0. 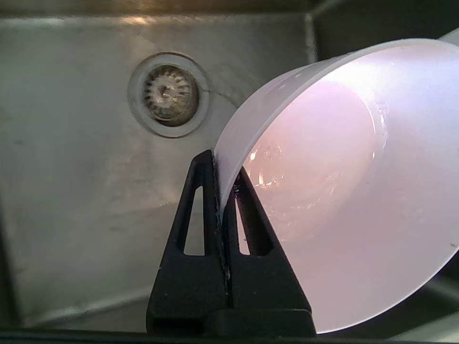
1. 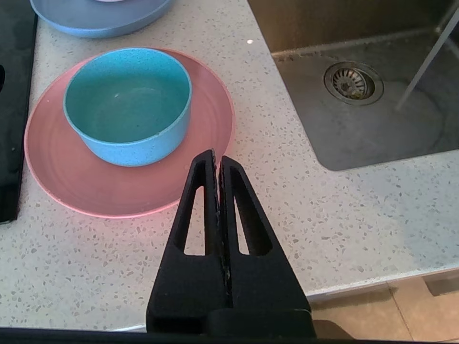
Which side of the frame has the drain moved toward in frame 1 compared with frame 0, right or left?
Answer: Right.
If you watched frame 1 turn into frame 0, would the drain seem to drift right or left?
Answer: Left.
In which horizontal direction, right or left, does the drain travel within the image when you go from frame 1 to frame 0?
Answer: Left.
